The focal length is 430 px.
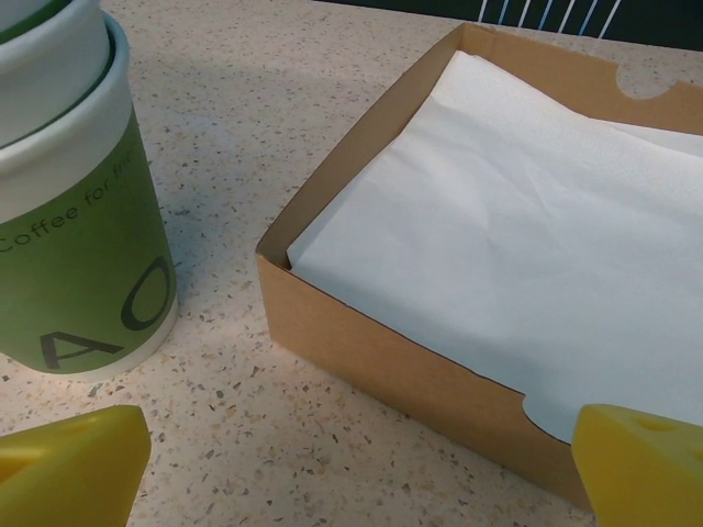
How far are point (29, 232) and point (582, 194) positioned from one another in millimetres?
229

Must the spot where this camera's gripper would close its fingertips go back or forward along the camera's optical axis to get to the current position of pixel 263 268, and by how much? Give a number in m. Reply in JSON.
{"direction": "forward", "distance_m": 0.043}

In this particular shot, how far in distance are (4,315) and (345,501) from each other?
0.117 metres

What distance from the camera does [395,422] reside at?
16.4 centimetres

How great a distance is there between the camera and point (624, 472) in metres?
0.077

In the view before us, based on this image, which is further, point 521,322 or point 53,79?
point 521,322

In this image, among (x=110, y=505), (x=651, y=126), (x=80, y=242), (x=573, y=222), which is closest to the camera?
(x=110, y=505)

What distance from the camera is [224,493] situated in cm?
14.5

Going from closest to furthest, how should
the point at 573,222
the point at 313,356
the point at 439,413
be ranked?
the point at 439,413 → the point at 313,356 → the point at 573,222

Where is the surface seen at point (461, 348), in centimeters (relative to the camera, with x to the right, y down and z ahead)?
(4.1, 3.0, 16.0)

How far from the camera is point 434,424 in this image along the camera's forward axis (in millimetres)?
155

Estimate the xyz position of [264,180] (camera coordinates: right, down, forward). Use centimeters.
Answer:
(-5.0, -4.9, 24.2)

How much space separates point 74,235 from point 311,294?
6.4cm

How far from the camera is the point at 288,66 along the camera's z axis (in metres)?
0.321

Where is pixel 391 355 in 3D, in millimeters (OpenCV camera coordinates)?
(12, 26, 130)

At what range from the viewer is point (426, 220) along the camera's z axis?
0.198m

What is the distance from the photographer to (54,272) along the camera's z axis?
0.359ft

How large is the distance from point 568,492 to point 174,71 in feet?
1.104

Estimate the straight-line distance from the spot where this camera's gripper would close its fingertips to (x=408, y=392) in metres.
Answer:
0.054

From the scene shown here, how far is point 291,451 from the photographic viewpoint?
155 millimetres

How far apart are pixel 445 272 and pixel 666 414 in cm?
9.3

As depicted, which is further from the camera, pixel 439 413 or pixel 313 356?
pixel 313 356

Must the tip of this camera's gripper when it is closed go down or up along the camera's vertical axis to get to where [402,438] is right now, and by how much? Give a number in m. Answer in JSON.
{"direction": "down", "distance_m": 0.029}

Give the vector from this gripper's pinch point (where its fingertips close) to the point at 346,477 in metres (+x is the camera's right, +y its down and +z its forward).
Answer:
(-0.004, 0.039, 0.058)

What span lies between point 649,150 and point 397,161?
0.149m

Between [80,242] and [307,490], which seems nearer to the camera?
[80,242]

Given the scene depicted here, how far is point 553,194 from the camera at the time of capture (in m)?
0.218
